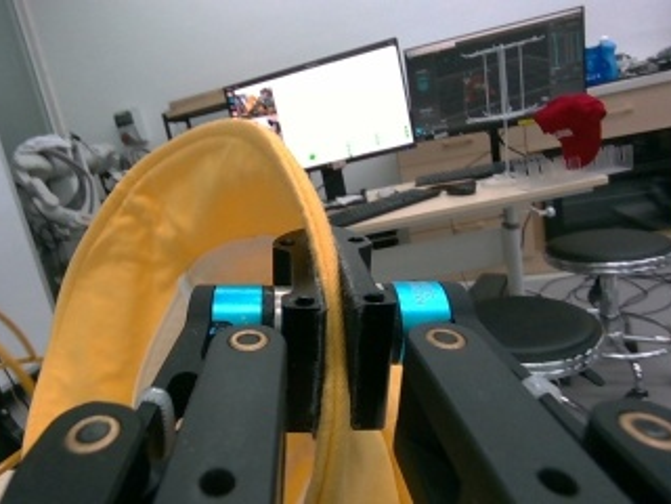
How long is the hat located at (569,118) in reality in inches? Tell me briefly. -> Approximately 7.1 inches.
